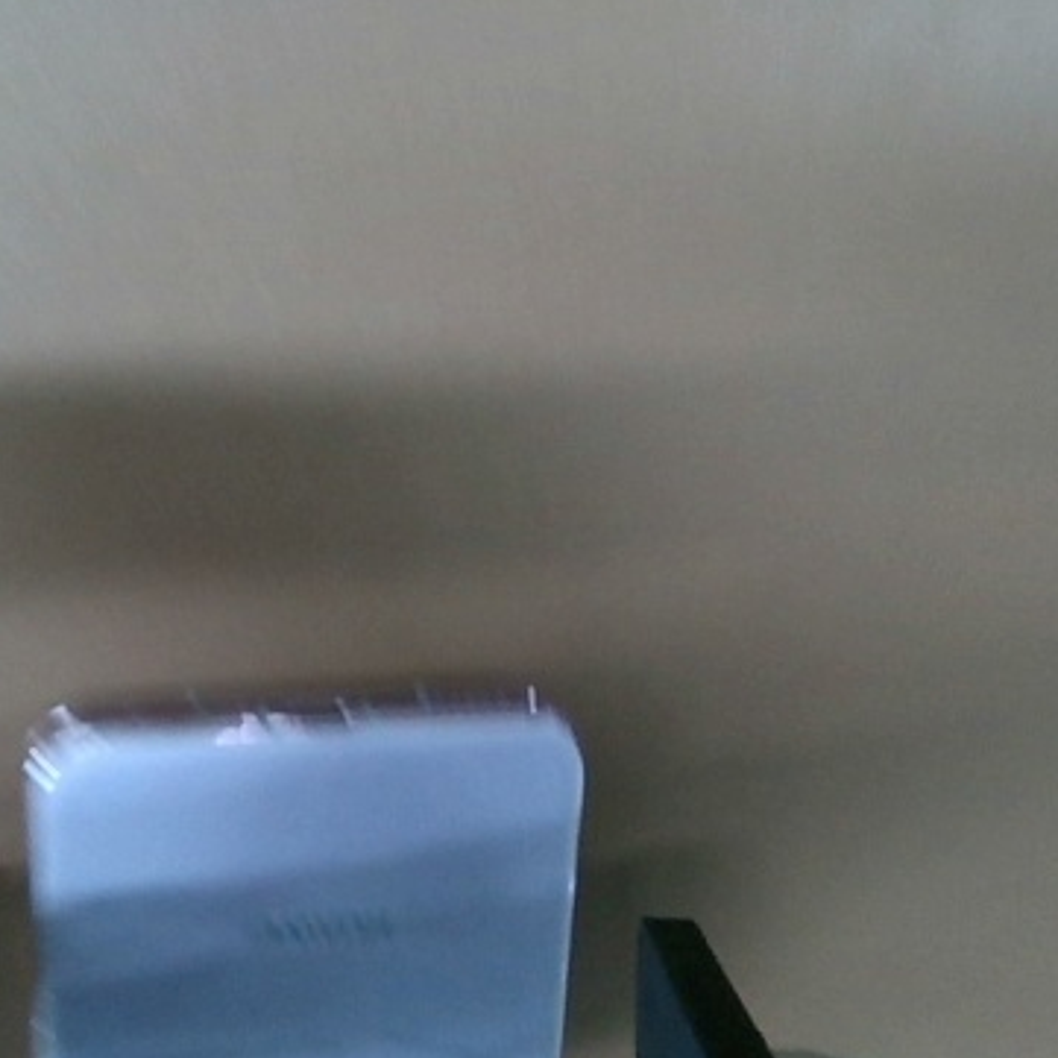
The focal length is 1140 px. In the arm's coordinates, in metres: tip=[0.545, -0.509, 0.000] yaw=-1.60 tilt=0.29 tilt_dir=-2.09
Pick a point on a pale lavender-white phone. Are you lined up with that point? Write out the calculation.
Pale lavender-white phone: pixel (300, 942)
Going straight down, the gripper lands at: (304, 943)
Error right in the image ≈ -0.002 m
Error up in the image ≈ 0.007 m
Image right, in the arm's axes = (cos(yaw), sin(yaw)) = (cos(-1.60), sin(-1.60)) = (-0.029, -1.000)
Image up, in the arm's axes = (-sin(yaw), cos(yaw)) = (1.000, -0.029)
Move = error right · image right + error up · image up = -0.002 · (-0.029, -1.000) + 0.007 · (1.000, -0.029) = (0.007, 0.002) m
Target = tip + move = (0.545, -0.509) + (0.007, 0.002) = (0.552, -0.507) m
Distance to move = √(0.007² + 0.002²) = 0.007 m
Lined up (within 0.02 m)? 0.007 < 0.02, so yes
